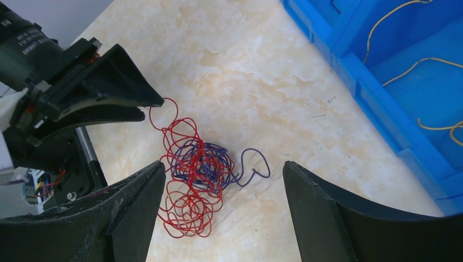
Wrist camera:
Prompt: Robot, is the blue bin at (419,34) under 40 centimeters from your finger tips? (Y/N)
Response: Y

